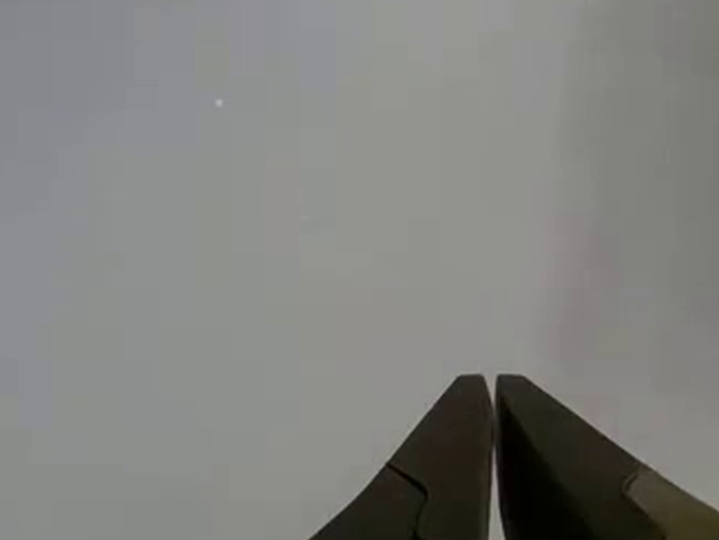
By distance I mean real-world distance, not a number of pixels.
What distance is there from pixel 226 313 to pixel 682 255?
17.9 centimetres

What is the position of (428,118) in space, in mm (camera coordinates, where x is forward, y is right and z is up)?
(299, 29, 62)

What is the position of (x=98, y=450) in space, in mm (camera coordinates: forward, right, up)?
(218, -75, -53)

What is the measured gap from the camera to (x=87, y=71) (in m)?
0.285

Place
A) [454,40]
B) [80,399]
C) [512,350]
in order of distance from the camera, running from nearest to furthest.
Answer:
[80,399], [512,350], [454,40]

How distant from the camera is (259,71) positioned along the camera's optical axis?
11.74 inches

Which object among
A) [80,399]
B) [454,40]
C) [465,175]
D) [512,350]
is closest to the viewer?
[80,399]

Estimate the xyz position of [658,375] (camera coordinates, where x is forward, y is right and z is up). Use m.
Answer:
(0.254, 0.109, -0.038)

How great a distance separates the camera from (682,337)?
0.263 m

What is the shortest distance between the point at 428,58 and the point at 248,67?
0.076 meters

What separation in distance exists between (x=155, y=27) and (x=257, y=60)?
4.2 cm

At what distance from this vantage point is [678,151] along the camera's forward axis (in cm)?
31.1

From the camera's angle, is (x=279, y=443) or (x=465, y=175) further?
(x=465, y=175)

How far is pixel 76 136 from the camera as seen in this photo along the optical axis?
27.0cm

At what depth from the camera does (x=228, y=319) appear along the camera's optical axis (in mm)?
243

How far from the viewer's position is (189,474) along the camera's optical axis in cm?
21.7

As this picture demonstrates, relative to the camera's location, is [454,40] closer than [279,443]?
No

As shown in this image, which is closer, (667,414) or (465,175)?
(667,414)

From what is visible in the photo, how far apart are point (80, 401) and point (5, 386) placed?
0.86 inches

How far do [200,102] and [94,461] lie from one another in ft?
0.455

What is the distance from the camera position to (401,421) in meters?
0.234

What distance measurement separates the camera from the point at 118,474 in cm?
21.5

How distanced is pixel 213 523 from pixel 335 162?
0.137m
